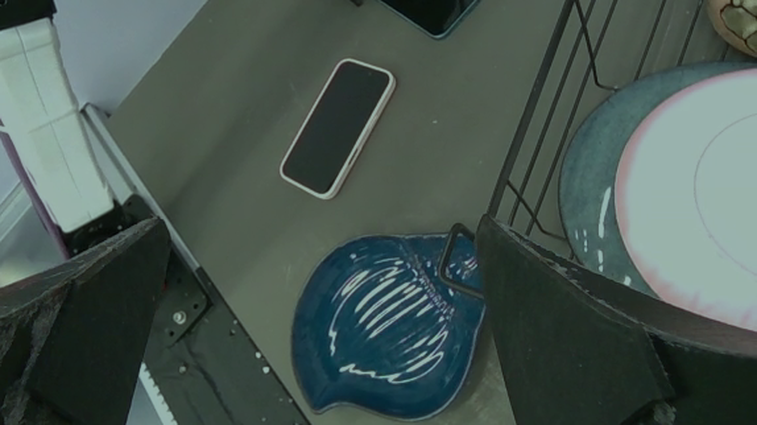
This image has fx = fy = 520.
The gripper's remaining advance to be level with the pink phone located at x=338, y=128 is 29.7 centimetres.
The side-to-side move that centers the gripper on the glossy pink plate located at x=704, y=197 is 24.3 centimetres to the right.
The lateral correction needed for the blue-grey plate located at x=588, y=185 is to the right.
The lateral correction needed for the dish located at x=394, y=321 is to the right.
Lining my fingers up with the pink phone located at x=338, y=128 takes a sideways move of 0.8 centimetres to the right.
